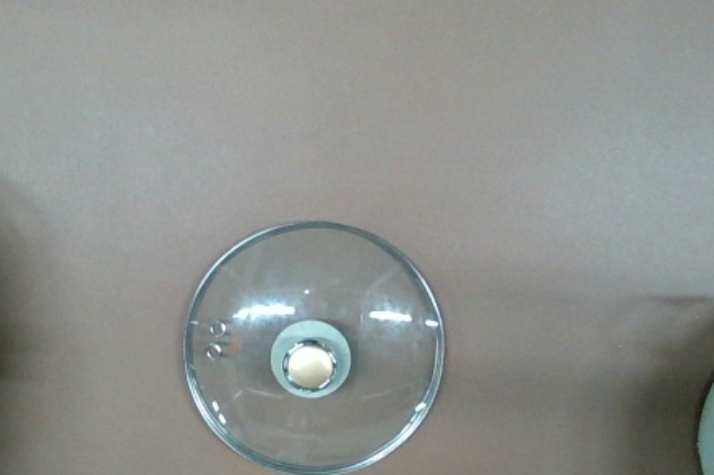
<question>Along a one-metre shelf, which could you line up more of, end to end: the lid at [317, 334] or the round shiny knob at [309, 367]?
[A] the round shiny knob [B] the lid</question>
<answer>A</answer>
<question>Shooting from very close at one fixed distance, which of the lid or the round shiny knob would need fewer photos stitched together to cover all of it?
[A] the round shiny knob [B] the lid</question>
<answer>A</answer>
